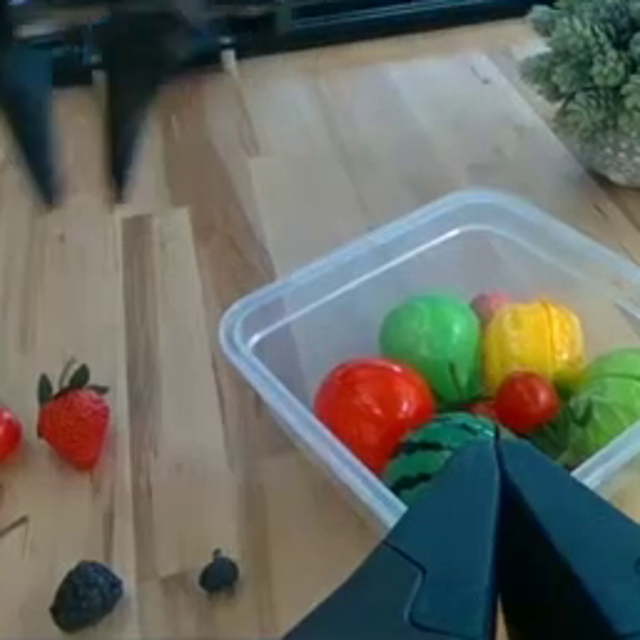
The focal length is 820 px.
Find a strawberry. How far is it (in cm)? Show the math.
Pixel: (75, 412)
Edge pixels: (38, 415), (108, 415)
Size in the image = 108 - 38 = 70 px
Actual size ~ 3.1 cm
Depth = focal length * actual size / size in the image = 820 * 3.1 / 70 = 36.3 cm
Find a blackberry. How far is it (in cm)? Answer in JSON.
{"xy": [88, 598], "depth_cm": 31.8}
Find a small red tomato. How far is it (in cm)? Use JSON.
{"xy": [524, 397], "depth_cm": 34.5}
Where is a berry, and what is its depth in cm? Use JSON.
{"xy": [220, 574], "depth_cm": 32.9}
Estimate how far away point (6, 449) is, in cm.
37.6
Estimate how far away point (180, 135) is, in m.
0.613
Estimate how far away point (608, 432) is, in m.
0.327
